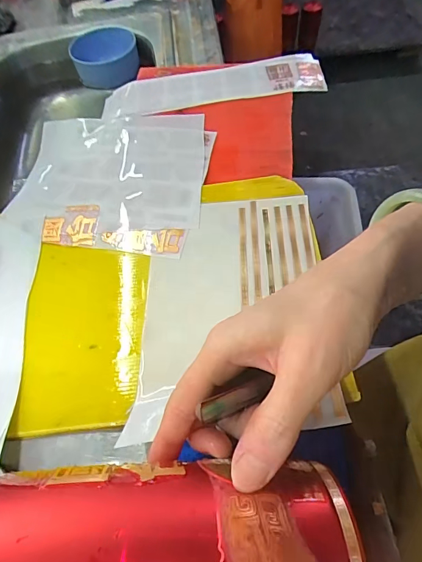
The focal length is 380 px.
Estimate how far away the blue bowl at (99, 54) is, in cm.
64.6
